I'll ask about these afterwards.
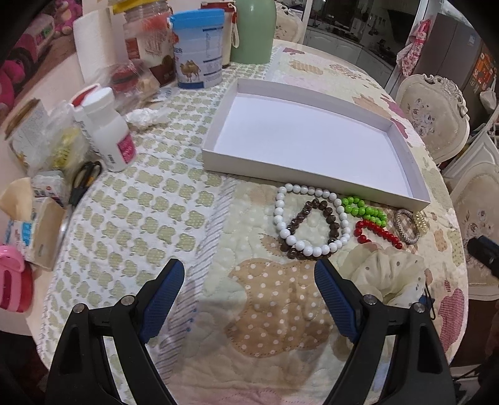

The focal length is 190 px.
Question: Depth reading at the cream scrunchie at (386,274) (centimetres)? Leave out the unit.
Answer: 14.3

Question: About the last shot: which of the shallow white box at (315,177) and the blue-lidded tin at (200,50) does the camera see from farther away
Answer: blue-lidded tin

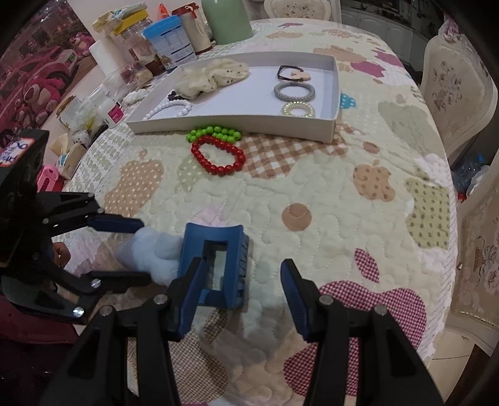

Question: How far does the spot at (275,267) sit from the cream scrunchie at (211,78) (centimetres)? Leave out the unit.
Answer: 29.5

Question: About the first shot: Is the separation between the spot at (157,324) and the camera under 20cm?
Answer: Yes.

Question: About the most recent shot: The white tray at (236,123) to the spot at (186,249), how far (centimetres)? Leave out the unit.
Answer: 15.1

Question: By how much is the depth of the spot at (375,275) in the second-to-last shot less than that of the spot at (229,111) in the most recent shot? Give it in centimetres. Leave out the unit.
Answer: 9.5

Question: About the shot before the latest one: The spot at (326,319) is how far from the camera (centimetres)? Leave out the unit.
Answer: 15.3

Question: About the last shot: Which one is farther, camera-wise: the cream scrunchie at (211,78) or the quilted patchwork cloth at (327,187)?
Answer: cream scrunchie

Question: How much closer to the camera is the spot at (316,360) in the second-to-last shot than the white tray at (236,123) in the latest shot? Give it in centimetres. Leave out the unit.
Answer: 7.4

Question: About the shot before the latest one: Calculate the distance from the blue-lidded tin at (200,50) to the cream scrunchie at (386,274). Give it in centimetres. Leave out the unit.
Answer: 42.8

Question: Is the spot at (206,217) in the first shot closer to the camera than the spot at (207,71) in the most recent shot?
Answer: Yes.

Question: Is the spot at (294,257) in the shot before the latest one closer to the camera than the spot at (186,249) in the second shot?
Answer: No.

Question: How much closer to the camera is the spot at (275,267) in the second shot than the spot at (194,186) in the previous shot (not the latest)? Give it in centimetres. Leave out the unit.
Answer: 5.9

